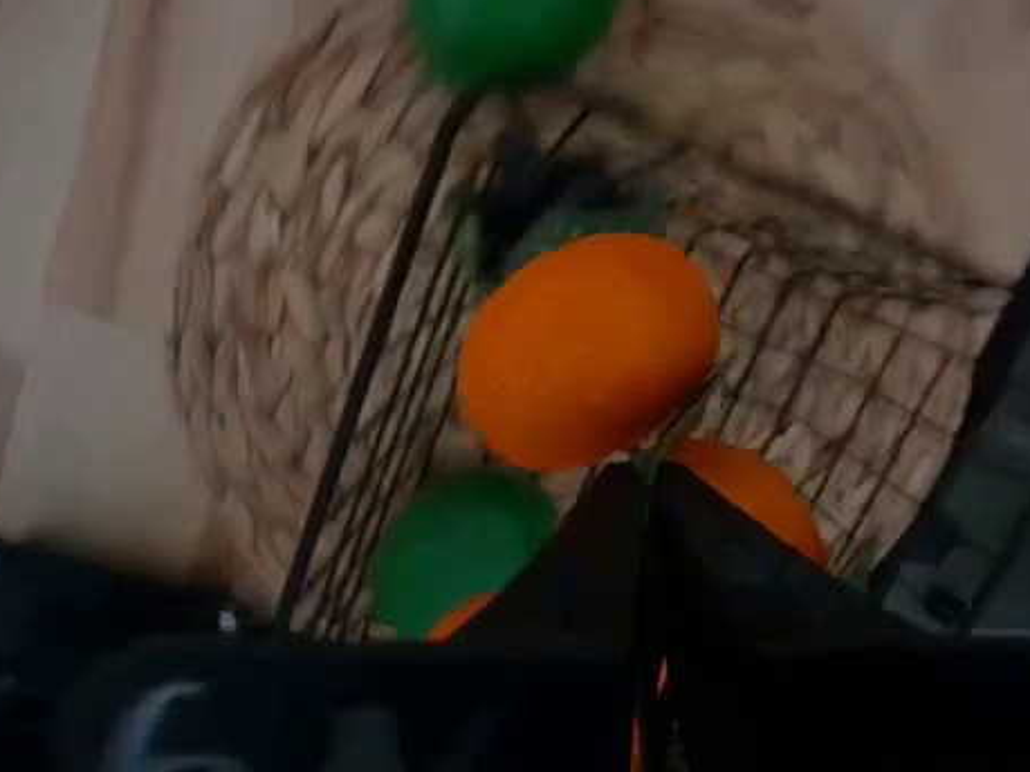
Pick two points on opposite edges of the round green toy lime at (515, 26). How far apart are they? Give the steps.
True span ≈ 6.8 cm
Endpoints: (414, 26), (609, 26)
Span in the image = 609 - 414 = 195 px
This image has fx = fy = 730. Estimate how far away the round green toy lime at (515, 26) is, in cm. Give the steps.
Distance = focal length · true span / span in the image = 730 · 6.8 / 195 = 25.5 cm
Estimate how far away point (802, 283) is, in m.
0.339
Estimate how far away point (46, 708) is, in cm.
30.1
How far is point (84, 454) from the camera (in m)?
0.338
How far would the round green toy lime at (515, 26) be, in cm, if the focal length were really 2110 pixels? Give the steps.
Distance = focal length · true span / span in the image = 2110 · 6.8 / 195 = 73.6 cm
